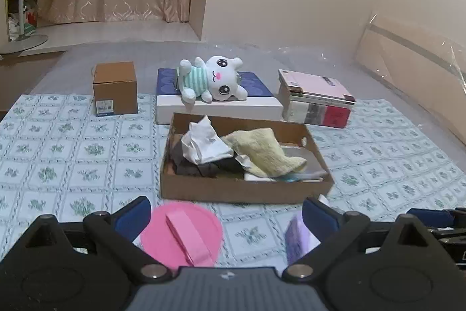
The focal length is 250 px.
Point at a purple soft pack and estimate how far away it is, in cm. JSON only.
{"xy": [296, 238], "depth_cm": 36.8}
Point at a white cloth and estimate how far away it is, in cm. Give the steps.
Position in the image: (203, 144)
Endpoints: (189, 128), (214, 161)
Span in pixels = sqrt((214 - 189)^2 + (161 - 128)^2) = 41 px
Real span: about 8.0 cm
Depth = focal length * real span / span in pixels = 250 * 8.0 / 41 = 48.8 cm
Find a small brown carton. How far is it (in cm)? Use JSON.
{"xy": [115, 87], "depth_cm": 61.0}
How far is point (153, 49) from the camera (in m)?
1.155
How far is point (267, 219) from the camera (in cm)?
45.1
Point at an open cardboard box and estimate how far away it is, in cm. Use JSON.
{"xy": [244, 190], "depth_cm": 44.8}
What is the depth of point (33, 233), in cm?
6.8
